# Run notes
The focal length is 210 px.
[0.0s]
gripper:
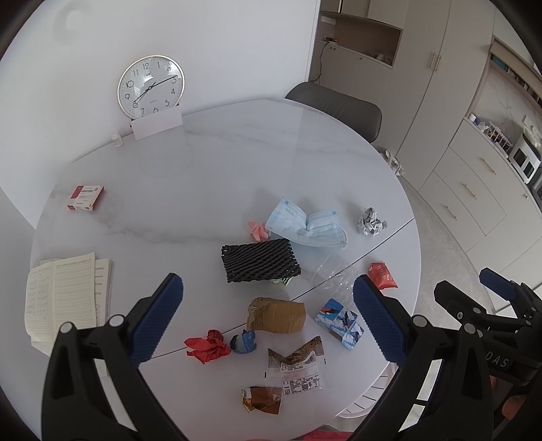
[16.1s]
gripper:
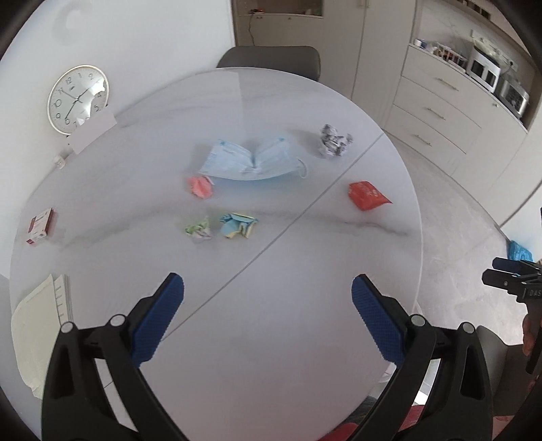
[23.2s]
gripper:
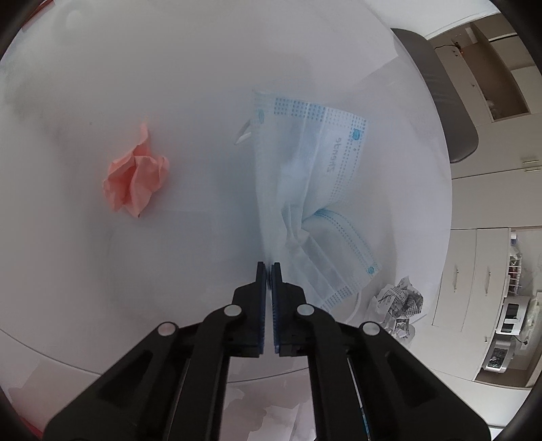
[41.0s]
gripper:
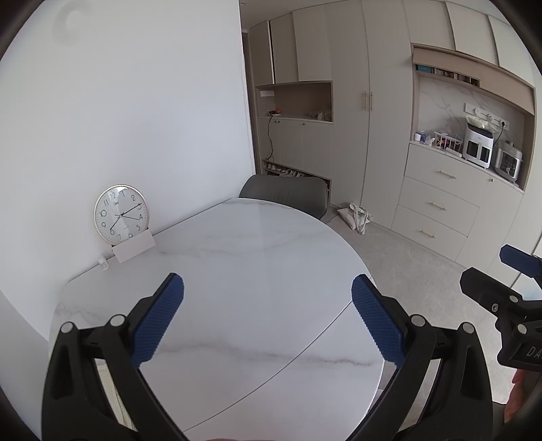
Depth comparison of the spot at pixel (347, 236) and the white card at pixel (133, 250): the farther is the spot at pixel (347, 236).
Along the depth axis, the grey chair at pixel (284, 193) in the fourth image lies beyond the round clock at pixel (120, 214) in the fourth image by 34.1 cm.
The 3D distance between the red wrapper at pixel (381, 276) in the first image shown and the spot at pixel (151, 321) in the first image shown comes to 41.4 cm.
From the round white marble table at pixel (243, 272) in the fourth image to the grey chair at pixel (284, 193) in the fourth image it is 52.3 cm.
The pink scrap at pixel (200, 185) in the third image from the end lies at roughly 32.8 cm from the camera.
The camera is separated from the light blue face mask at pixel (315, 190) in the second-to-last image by 14.0 cm.
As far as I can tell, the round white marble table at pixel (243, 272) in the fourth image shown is 67.5 cm from the camera.
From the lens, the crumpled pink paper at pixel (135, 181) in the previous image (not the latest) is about 10.3 cm away.
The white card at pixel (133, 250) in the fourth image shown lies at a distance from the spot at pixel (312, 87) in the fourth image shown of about 240.5 cm.
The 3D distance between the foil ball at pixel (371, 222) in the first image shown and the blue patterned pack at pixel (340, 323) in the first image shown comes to 23.8 cm.
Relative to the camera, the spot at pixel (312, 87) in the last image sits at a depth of 206.0 cm.
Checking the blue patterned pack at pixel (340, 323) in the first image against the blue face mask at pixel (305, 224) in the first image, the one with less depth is the blue patterned pack.
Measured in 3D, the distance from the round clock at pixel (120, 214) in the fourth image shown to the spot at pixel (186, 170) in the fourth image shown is 36.4 cm.
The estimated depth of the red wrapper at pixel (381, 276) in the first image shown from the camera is 36.7 cm.
